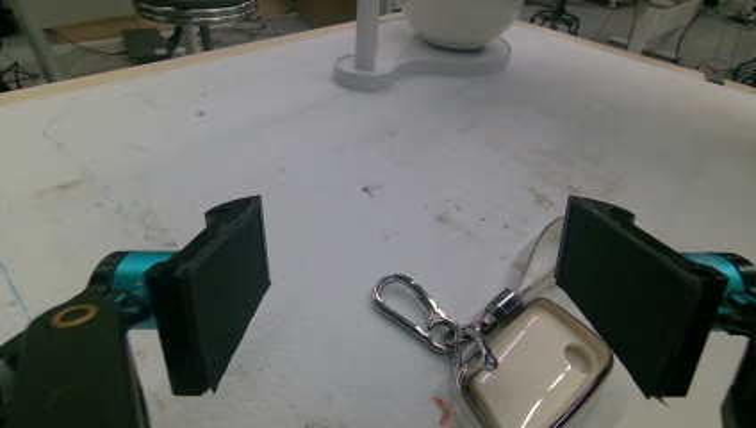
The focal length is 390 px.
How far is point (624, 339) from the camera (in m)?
0.082
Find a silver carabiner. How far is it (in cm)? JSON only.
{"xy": [437, 316], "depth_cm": 17.7}
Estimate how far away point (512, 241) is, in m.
0.225
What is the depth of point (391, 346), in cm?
16.9
